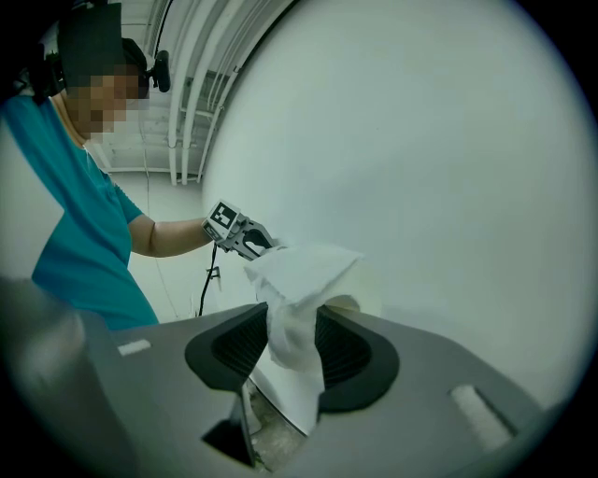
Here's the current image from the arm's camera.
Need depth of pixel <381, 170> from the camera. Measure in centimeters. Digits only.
19.3
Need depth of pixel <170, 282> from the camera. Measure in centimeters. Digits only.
152.8
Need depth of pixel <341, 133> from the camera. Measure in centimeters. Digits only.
23.5
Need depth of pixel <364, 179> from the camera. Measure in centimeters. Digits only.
21.6
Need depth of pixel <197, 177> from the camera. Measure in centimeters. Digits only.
185.9
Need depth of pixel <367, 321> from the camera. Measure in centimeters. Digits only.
7.2
